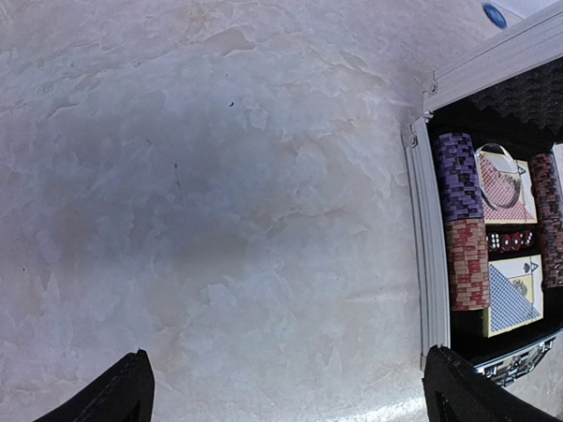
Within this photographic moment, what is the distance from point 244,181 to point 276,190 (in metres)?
0.023

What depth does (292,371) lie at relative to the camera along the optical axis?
0.689ft

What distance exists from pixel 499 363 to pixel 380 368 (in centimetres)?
10.9

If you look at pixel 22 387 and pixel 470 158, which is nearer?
pixel 22 387

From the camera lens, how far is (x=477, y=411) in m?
0.060

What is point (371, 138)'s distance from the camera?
0.263 metres

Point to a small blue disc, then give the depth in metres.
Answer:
(495,14), 0.379 metres

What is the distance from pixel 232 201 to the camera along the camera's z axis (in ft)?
0.741

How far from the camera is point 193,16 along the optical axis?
251mm

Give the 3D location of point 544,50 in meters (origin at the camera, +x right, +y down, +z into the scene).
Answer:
(0.140, -0.085, 0.122)

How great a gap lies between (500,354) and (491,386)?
0.697ft

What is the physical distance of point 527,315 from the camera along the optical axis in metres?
0.238

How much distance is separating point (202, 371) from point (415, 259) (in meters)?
0.180

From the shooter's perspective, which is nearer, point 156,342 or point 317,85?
point 156,342

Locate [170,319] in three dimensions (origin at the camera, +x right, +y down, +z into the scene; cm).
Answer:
(-7.2, 7.1, 20.0)

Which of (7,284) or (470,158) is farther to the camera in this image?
(470,158)

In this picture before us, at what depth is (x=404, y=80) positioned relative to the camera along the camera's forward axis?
0.288 m

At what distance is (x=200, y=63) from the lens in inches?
9.53
